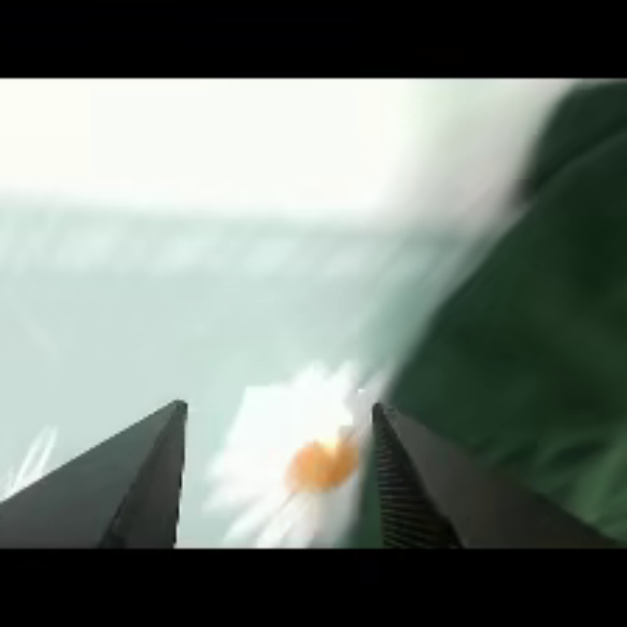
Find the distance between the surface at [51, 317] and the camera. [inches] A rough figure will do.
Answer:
~10 inches.
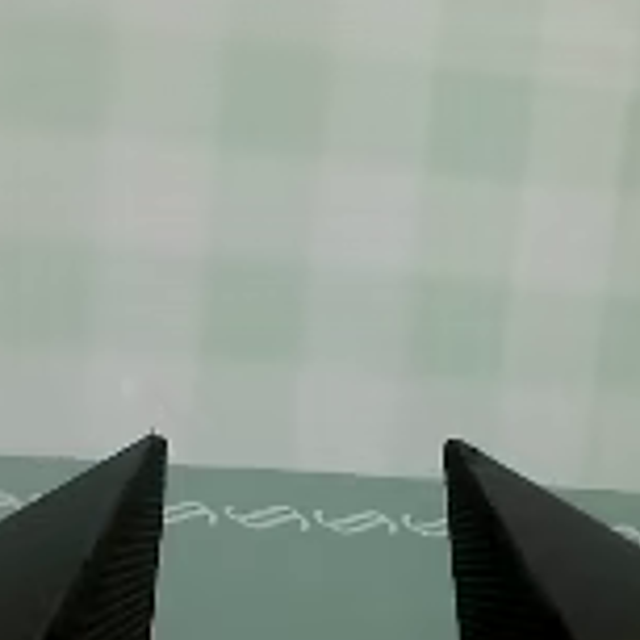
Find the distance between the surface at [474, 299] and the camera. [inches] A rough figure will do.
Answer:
~15 inches.
